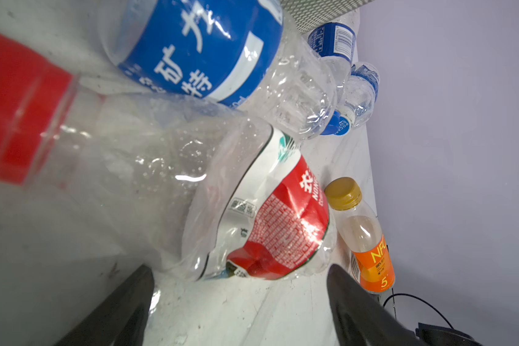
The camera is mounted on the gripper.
left shift needed to align gripper with the orange-labelled bottle at (358, 225)? Return a boolean. -> false
What's the approach distance from the fingertips to the orange-labelled bottle at (358, 225) (centimeters)? Roughly is fine. -> 13 cm
Find the offset of the red label at (284, 239) from the fingertip point, expressed in the gripper frame. [centimeters] Roughly is fine. -> 2 cm right / 1 cm up / 2 cm forward
